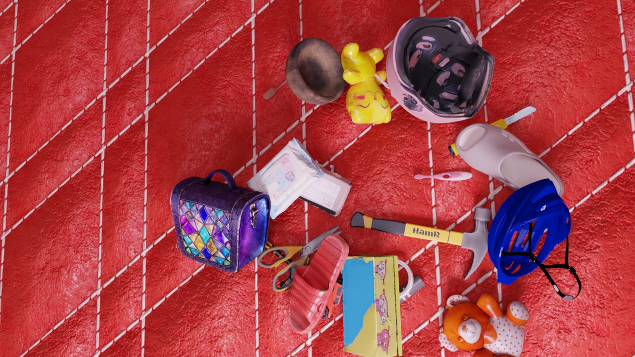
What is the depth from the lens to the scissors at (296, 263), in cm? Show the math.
Edges: (338, 226), (275, 291)
Physical span across the line of sight ≈ 22.1 cm
Span in pixels = √((338 − 275)² + (291 − 226)²) = 91 px
Focal length ≈ 460 px
Depth = focal length × physical span / span in pixels = 460 × 22.1 / 91 = 111.7 cm
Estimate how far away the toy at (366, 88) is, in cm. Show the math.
Edges: (356, 43), (364, 123)
Physical span across the line of sight ≈ 19.7 cm
Span in pixels = √((364 − 356)² + (123 − 43)²) = 80 px
Depth = focal length × physical span / span in pixels = 460 × 19.7 / 80 = 113.3 cm
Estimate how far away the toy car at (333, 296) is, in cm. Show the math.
Edges: (341, 277), (324, 319)
Physical span across the line of sight ≈ 10.9 cm
Span in pixels = √((341 − 324)² + (319 − 277)²) = 45 px
Depth = focal length × physical span / span in pixels = 460 × 10.9 / 45 = 111.4 cm
